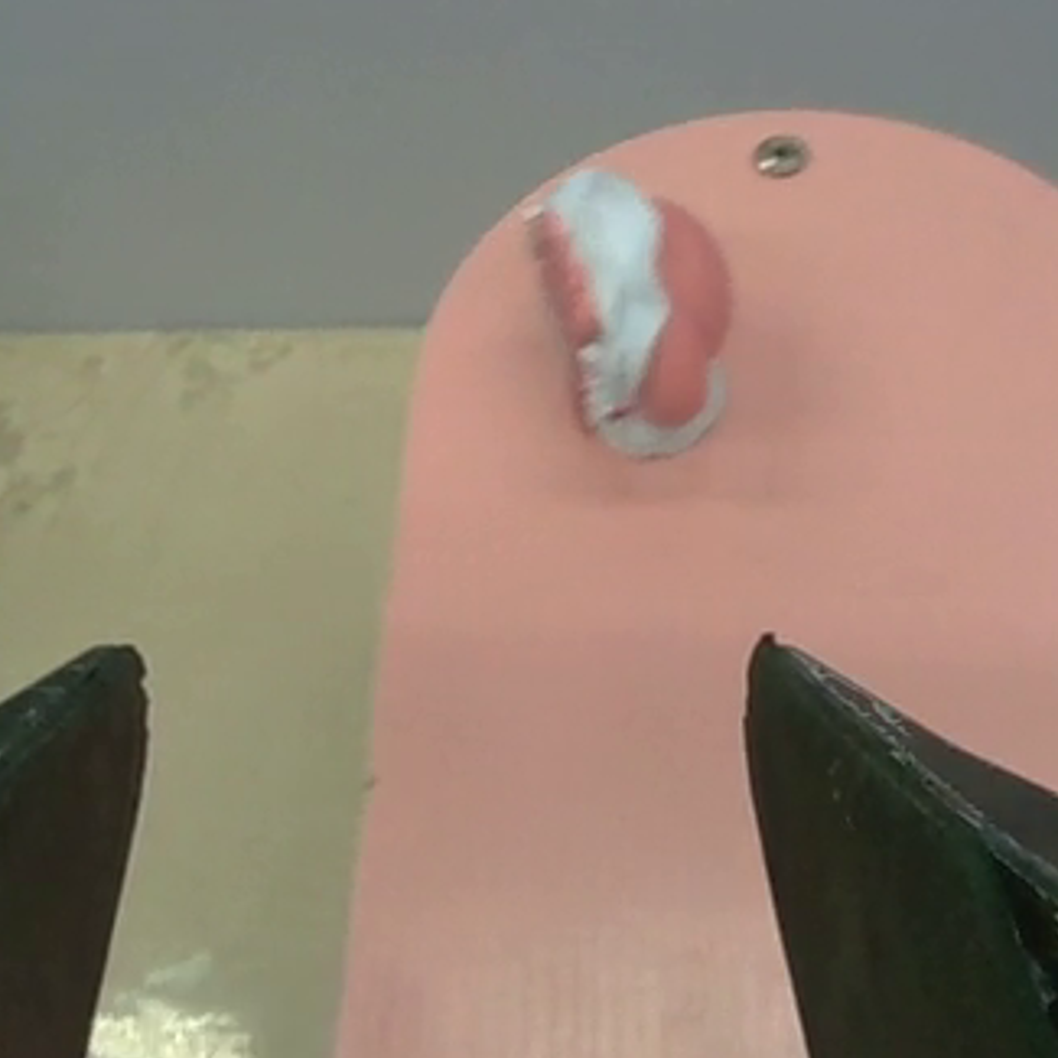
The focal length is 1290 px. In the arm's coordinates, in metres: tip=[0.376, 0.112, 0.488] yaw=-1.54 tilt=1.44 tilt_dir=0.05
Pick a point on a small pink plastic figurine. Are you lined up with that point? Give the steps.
Small pink plastic figurine: pixel (633, 271)
Where the gripper would land if lowered straight down: (517, 920)
Error right in the image ≈ 0.030 m
Error up in the image ≈ 0.105 m
Image right, in the arm's axes = (cos(yaw), sin(yaw)) = (cos(-1.54), sin(-1.54)) = (0.031, -1.000)
Image up, in the arm's axes = (-sin(yaw), cos(yaw)) = (1.000, 0.031)
Move = error right * image right + error up * image up = 0.030 * (0.031, -1.000) + 0.105 * (1.000, 0.031) = (0.106, -0.027) m
New position = tip + move = (0.376, 0.112) + (0.106, -0.027) = (0.482, 0.085) m
Distance to move = sqrt(0.106^2 + (-0.027)^2) = 0.109 m
Lined up (within 0.02 m)? 0.109 >= 0.02, so no
